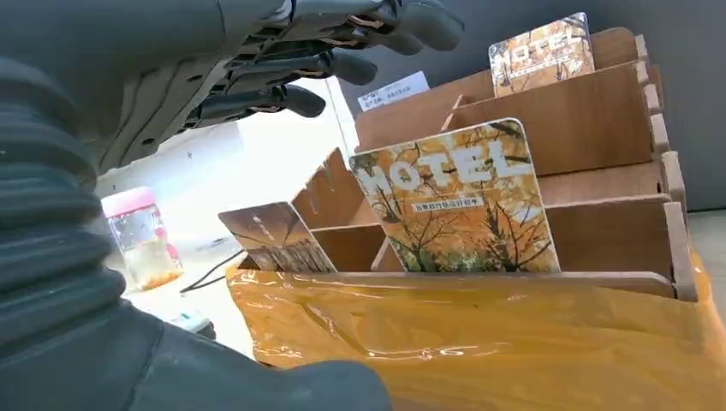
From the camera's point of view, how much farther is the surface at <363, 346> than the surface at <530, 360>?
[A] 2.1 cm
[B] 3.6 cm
[B] 3.6 cm
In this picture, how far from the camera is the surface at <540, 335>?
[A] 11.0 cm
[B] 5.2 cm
[A] 11.0 cm
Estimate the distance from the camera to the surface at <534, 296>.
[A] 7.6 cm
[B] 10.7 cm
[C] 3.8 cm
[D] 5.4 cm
[B] 10.7 cm
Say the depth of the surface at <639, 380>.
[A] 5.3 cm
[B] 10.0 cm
[B] 10.0 cm
